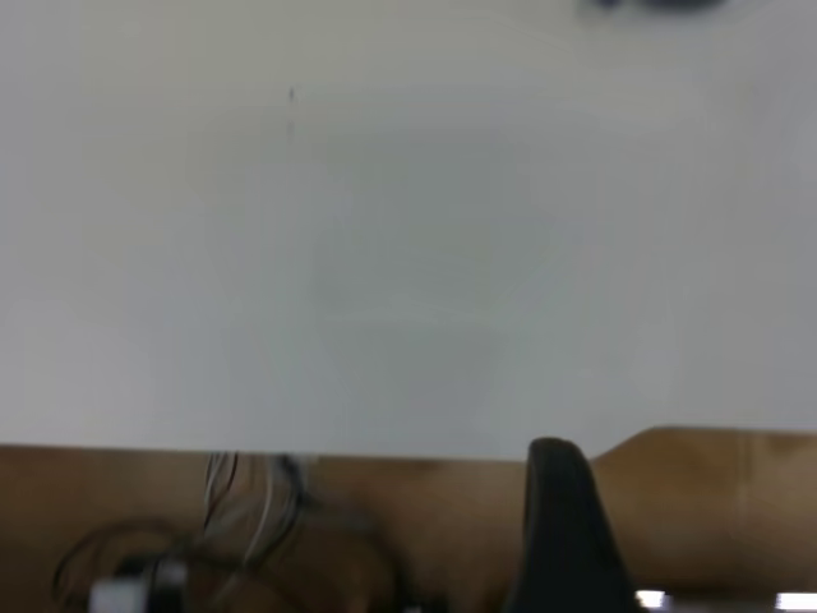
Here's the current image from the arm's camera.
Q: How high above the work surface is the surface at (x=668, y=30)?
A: 0.00 metres
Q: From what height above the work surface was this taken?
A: 0.47 metres
